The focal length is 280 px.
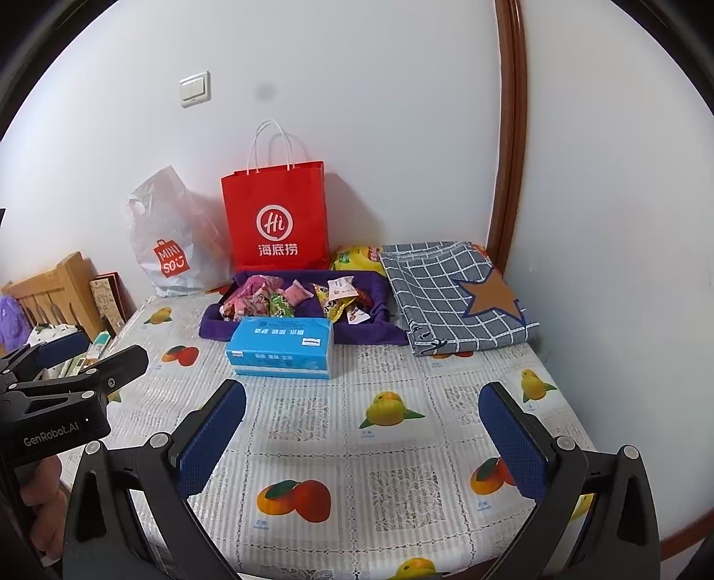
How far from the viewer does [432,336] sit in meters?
0.432

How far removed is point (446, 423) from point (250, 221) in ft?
1.812

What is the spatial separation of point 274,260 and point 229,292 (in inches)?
5.19

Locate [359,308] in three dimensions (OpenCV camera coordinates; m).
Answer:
(-0.006, 0.010, 0.534)

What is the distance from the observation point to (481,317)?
49.7cm

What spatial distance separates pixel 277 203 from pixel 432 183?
38.8cm

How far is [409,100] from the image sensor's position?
1.703 feet

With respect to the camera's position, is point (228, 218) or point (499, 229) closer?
point (228, 218)

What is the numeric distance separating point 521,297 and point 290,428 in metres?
0.640

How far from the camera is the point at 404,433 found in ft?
1.045

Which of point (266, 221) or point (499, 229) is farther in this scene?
point (499, 229)

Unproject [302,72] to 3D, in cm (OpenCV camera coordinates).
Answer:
(-14.2, -54.1, 46.0)

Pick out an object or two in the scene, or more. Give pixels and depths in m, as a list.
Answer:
- white MINISO plastic bag (172, 241): 0.513 m
- folded grey checked cloth (451, 295): 0.561 m
- purple fabric tray (214, 328): 0.456 m
- red paper bag (277, 214): 0.557 m
- fruit-print tablecloth (379, 446): 0.303 m
- yellow snack bag (357, 259): 0.662 m

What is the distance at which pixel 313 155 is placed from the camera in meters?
0.587

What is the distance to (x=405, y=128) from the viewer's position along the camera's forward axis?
0.562m

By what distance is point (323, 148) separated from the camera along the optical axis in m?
0.579

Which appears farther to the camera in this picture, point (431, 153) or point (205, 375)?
point (431, 153)

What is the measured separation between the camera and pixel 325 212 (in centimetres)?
56.6
